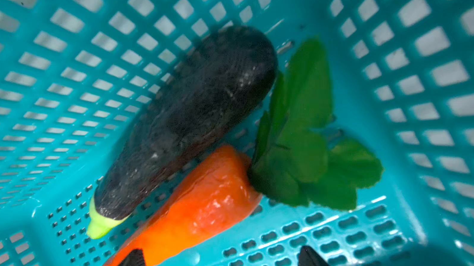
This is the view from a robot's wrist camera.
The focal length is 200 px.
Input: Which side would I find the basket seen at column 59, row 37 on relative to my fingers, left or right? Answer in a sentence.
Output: Relative to the end effector, the basket seen at column 59, row 37 falls on the left.
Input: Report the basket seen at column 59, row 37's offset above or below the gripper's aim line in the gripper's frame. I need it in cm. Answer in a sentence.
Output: The gripper's vertical error to the basket seen at column 59, row 37, expressed in its own frame, is 8.7 cm up.
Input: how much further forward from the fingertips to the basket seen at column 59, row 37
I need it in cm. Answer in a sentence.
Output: In the gripper's forward direction, the gap from the tips to the basket seen at column 59, row 37 measures 2.0 cm.
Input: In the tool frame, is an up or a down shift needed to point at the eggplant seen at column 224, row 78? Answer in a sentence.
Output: In the gripper frame, the vertical direction toward the eggplant seen at column 224, row 78 is up.
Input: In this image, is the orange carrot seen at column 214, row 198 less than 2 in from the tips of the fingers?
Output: Yes
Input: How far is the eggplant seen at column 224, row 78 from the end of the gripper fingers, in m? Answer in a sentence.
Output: Distance from the claw tips to the eggplant seen at column 224, row 78 is estimated at 0.078 m.
